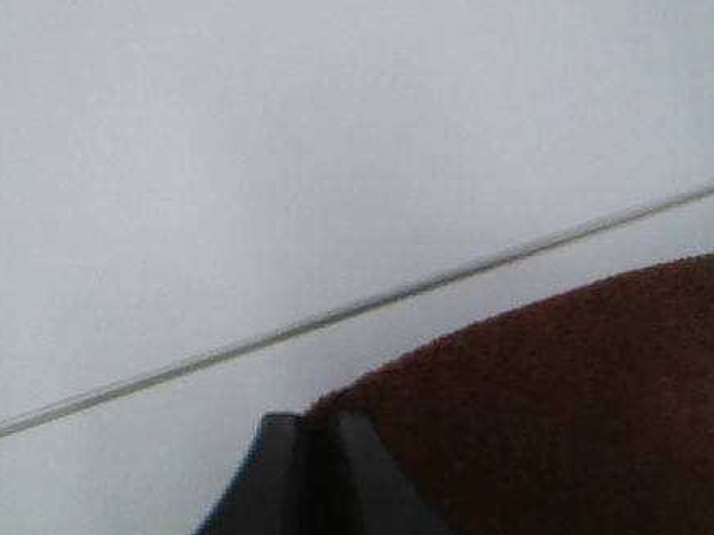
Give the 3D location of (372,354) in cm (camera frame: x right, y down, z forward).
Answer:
(0.5, 2.7, 24.6)

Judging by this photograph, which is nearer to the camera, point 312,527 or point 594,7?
point 312,527

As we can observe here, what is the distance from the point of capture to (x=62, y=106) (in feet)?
0.986

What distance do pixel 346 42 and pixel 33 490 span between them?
0.631ft

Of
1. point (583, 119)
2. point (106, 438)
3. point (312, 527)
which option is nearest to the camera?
point (312, 527)

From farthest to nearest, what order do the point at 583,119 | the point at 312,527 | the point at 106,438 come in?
the point at 583,119 > the point at 106,438 > the point at 312,527

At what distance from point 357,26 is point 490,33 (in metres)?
0.051

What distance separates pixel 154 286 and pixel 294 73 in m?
0.099

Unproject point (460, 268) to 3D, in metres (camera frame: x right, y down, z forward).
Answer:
(0.033, 0.000, 0.258)

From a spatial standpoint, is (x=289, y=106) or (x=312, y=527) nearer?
(x=312, y=527)

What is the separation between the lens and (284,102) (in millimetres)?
295

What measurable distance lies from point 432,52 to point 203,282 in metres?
0.123

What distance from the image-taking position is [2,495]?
23.0cm

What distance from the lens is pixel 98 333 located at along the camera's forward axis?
254mm

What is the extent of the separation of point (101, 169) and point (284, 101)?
7.1 centimetres

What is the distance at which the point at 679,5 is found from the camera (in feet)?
1.000

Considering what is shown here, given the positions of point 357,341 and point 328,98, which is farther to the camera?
point 328,98

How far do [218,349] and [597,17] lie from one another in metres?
0.187

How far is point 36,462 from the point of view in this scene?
0.235 meters

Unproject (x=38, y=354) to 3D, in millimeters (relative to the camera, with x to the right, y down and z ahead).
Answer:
(-102, 28, 251)

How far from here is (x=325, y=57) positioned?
0.304m

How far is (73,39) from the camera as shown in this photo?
1.040 feet

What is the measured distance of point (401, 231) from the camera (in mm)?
266
